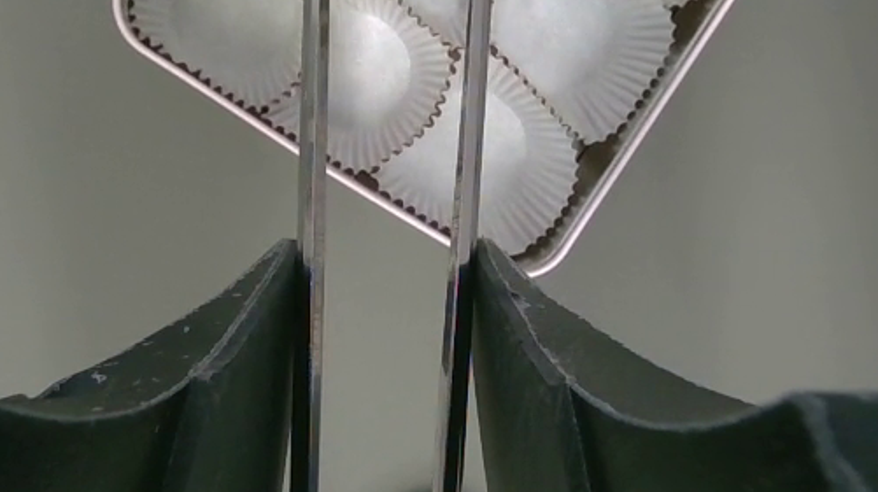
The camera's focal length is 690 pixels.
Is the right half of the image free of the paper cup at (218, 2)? yes
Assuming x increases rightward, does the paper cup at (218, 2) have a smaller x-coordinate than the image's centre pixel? yes
